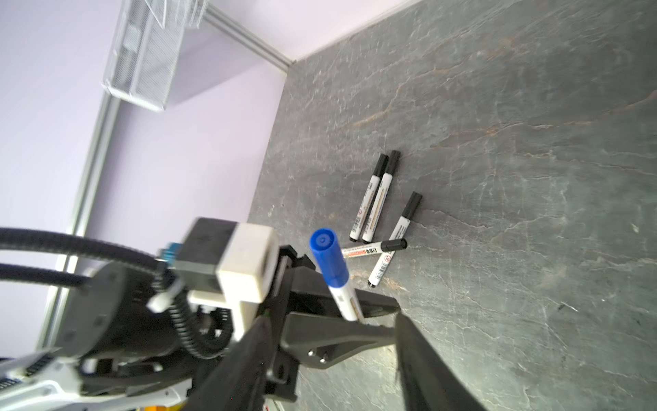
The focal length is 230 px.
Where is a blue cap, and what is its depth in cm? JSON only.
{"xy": [325, 246], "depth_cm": 10.2}
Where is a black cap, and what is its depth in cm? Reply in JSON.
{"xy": [414, 201], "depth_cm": 29.8}
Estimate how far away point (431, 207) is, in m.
0.29
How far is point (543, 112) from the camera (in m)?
0.22
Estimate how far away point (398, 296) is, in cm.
30.1
